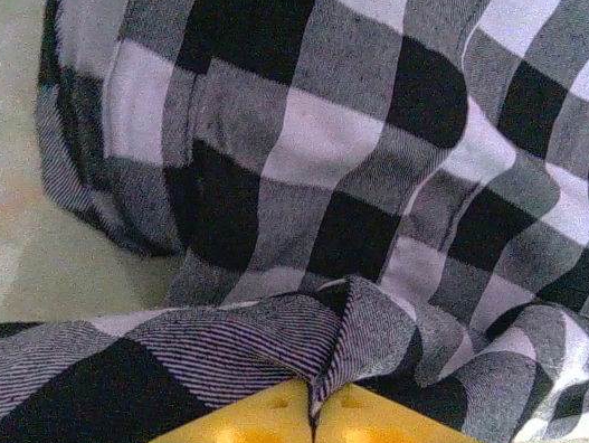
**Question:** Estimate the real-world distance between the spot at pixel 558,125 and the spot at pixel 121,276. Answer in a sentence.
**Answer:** Taking depth into account, the spot at pixel 558,125 and the spot at pixel 121,276 are 0.234 m apart.

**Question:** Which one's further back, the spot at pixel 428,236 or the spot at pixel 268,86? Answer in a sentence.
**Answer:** Between the spot at pixel 428,236 and the spot at pixel 268,86, the object deeper in the scene is the spot at pixel 428,236.

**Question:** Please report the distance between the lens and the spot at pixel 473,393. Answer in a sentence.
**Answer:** Relative to the camera, the spot at pixel 473,393 sits at a depth of 0.132 m.

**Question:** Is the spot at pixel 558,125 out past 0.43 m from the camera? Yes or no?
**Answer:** No.

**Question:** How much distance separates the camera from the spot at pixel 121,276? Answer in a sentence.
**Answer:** Measured from the camera, the spot at pixel 121,276 is 0.175 m away.

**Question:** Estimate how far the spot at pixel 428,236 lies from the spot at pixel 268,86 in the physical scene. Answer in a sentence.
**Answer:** The distance separating the spot at pixel 268,86 and the spot at pixel 428,236 is roughly 0.107 m.

